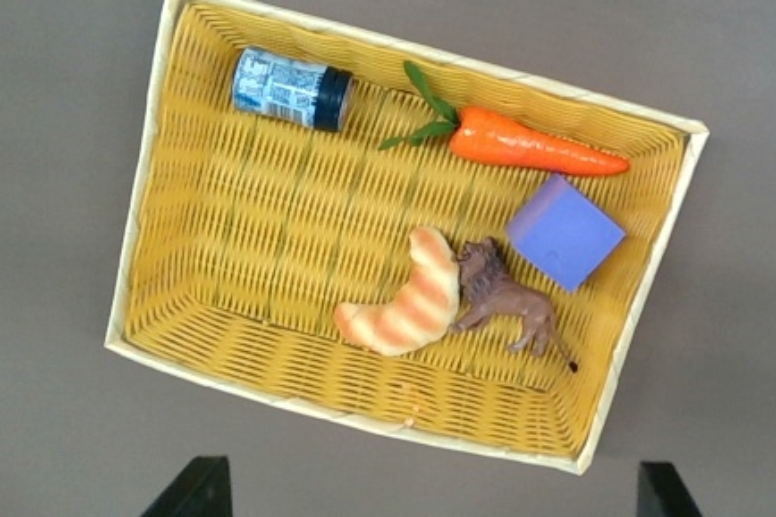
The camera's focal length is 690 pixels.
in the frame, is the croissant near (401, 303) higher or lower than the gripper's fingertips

higher

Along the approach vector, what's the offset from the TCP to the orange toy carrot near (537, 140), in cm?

~37.4 centimeters

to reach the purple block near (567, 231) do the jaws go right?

yes

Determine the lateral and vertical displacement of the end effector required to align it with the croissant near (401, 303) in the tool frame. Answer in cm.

left by 5.4 centimeters / down by 4.8 centimeters

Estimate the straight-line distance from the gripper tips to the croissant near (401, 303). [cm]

~39.4 centimeters

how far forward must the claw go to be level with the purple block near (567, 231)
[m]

~0.345 meters

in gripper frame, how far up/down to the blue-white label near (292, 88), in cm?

up by 11.7 centimeters

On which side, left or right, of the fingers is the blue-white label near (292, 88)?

left

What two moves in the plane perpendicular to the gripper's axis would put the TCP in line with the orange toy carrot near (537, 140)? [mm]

right by 52 millimeters / up by 81 millimeters

